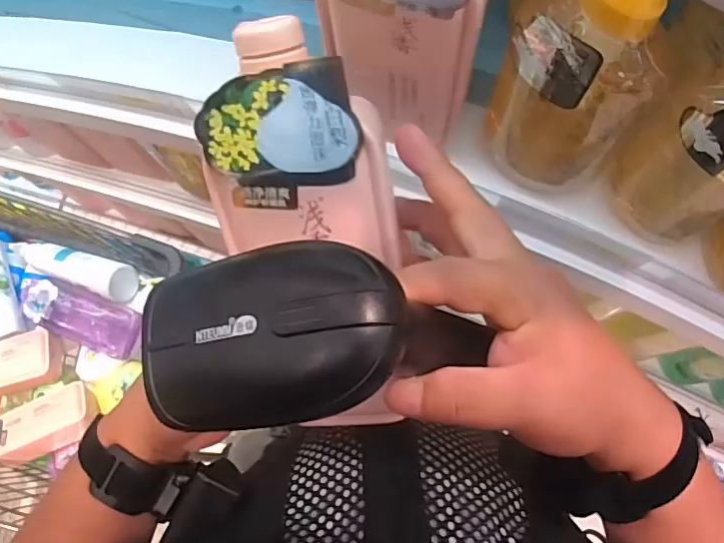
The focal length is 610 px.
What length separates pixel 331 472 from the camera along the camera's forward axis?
32.6 centimetres

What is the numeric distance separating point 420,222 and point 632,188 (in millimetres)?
154

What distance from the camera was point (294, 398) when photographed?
207 millimetres

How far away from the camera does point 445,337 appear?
0.254m

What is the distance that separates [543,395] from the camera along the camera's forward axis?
233 millimetres

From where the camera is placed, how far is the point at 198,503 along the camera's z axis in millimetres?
325

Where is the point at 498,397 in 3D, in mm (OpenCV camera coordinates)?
(54, 47, 232)

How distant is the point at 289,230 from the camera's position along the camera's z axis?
27.5 cm

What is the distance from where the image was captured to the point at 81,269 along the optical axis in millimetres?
824

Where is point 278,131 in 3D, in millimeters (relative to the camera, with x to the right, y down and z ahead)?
(-33, -59, 252)

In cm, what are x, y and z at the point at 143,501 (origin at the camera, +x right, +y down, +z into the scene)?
(-12.7, 13.4, 32.5)

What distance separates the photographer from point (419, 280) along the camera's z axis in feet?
0.807

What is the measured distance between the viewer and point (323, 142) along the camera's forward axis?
25.3 cm

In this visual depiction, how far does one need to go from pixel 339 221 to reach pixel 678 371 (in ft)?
1.713
